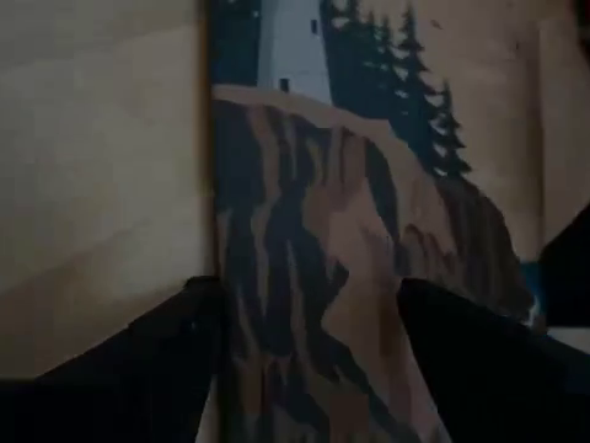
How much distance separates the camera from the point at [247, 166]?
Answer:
108 millimeters.
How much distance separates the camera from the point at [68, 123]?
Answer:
91 millimeters.
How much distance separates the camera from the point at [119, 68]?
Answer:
99 millimeters.
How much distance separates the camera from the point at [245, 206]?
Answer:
106 millimeters.
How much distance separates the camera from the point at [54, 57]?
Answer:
91 millimeters.
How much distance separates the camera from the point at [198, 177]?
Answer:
104 millimeters.
